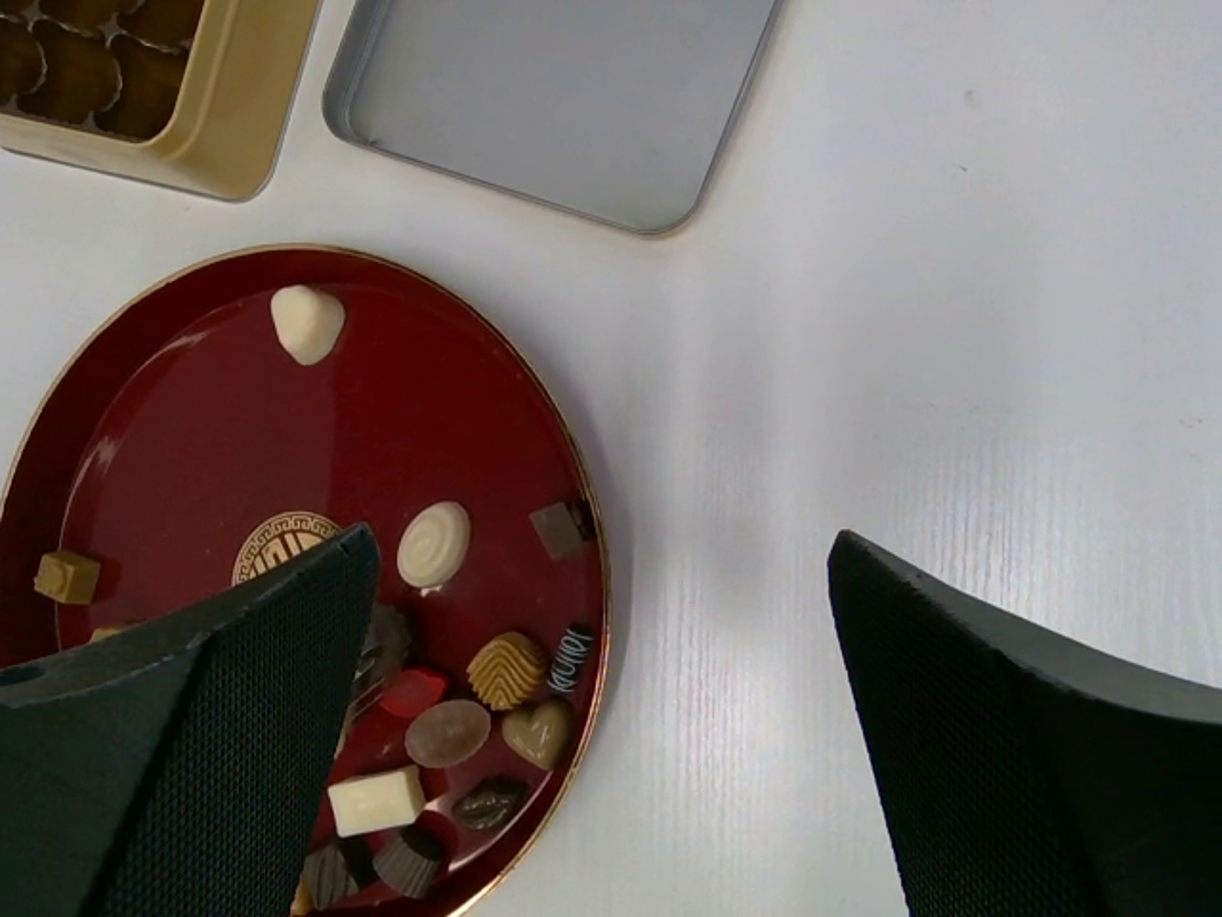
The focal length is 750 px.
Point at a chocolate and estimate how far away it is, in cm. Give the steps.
Pixel: (499, 797)
Opposite edges: (467, 826), (514, 779)
Apparent span = sqrt((514 - 467)^2 + (826 - 779)^2) = 66 px
Real span ≈ 2.6 cm
Distance from the camera = focal length * real span / apparent span = 750 * 2.6 / 66 = 29.5 cm
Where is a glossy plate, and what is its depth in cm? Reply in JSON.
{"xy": [184, 430], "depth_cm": 35.6}
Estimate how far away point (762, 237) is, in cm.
30.2
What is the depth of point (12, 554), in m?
0.35
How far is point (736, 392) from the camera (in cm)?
30.1
